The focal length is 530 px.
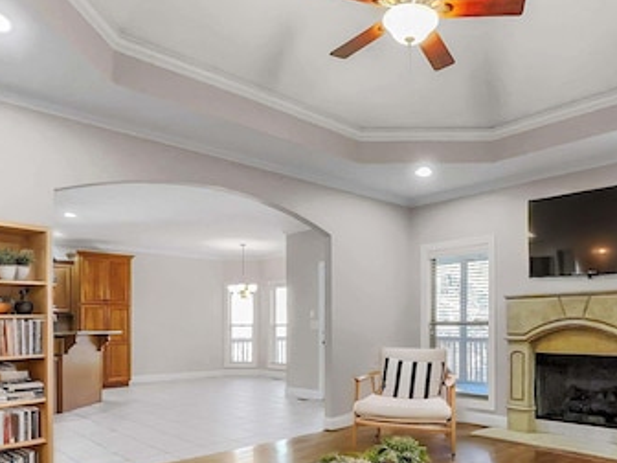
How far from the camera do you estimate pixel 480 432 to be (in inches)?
203

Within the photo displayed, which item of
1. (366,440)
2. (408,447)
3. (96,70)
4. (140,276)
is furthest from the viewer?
(140,276)

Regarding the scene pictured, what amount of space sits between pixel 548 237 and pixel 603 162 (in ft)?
2.83

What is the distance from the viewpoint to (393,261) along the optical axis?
6.34m

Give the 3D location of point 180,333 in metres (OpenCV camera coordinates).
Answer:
(-2.56, 2.13, 10.97)

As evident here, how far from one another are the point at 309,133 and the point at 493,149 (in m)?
1.78

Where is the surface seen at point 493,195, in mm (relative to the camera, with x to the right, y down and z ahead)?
(2066, -384, 5749)

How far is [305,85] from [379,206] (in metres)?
2.28

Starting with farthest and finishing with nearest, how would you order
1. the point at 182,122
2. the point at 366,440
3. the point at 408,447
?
the point at 366,440 → the point at 182,122 → the point at 408,447

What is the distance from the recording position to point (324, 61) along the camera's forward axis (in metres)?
4.07

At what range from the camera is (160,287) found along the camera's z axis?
428 inches

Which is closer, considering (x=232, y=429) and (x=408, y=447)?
(x=408, y=447)

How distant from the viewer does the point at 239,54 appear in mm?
3945

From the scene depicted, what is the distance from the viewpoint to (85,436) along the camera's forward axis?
5.51 meters

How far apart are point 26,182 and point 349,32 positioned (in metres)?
2.46

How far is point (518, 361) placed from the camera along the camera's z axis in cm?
518

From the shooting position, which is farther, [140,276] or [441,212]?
[140,276]

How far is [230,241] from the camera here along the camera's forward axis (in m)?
9.88

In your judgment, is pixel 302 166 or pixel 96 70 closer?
pixel 96 70

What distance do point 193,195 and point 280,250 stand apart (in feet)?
14.6

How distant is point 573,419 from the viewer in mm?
4822

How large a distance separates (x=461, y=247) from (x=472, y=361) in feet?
4.32

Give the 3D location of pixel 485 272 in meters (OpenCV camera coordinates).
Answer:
(2.00, 0.47, 5.75)
